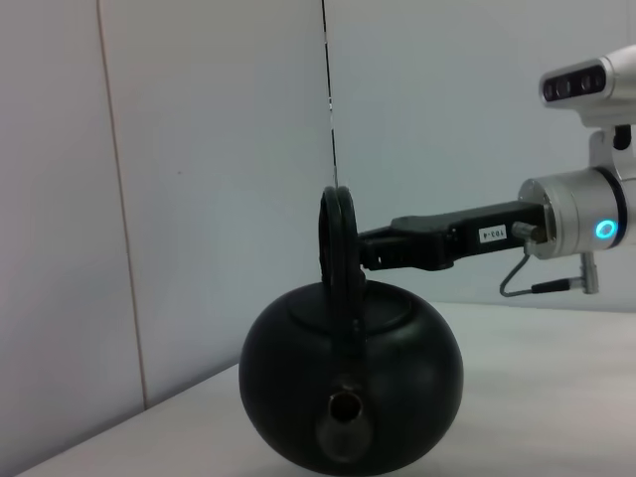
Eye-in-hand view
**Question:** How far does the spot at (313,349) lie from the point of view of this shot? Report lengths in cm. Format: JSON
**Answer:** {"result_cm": 33}

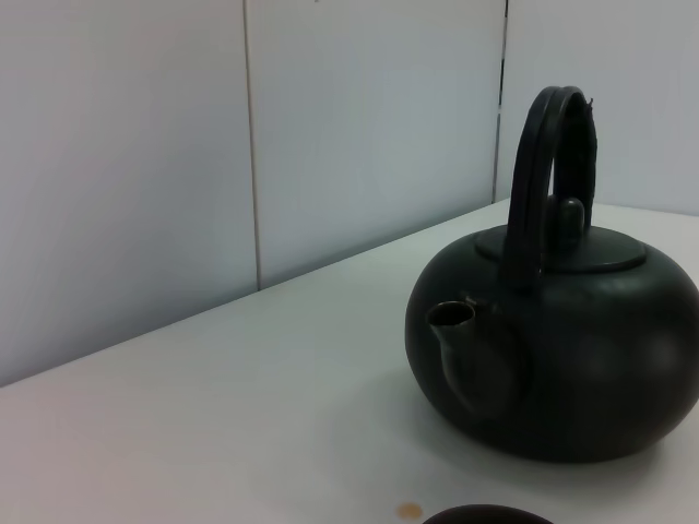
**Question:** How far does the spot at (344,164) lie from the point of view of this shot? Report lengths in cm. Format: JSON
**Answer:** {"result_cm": 59}

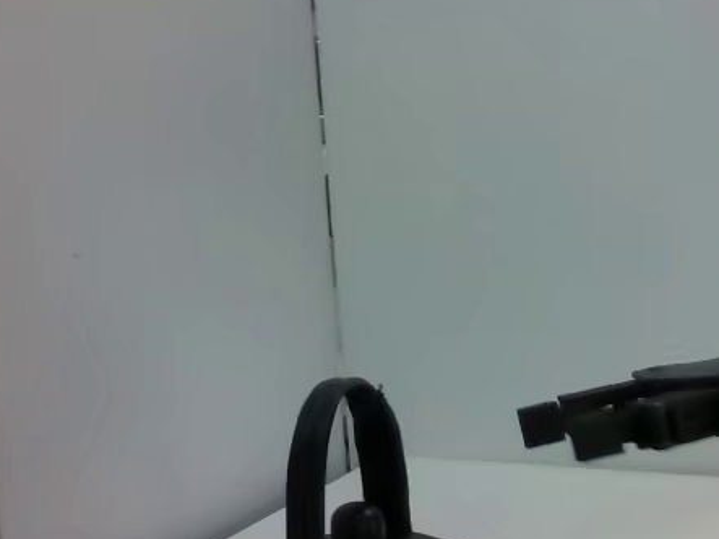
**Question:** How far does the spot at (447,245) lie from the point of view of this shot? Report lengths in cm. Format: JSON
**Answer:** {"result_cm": 85}

